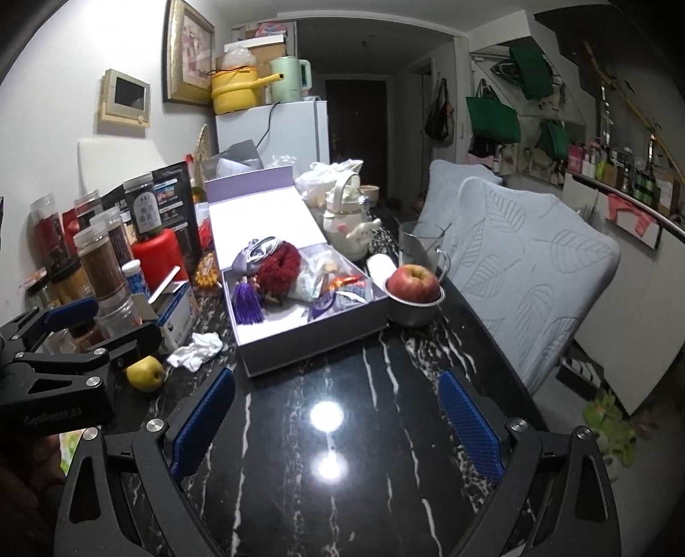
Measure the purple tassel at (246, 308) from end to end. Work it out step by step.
Actual size: about 7.3 cm
Edge pixels: (240, 282), (250, 324)
Size in the image = sqrt((250 - 240)^2 + (324 - 282)^2) = 43 px
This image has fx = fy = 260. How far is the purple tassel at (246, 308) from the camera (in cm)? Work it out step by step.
Depth = focal length * actual size / size in the image = 260 * 7.3 / 43 = 44.1 cm
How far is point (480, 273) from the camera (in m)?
0.552
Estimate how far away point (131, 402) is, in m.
0.270
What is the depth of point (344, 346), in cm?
37.6
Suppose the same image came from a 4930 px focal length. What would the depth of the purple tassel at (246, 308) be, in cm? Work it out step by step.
Depth = focal length * actual size / size in the image = 4930 * 7.3 / 43 = 837.0 cm
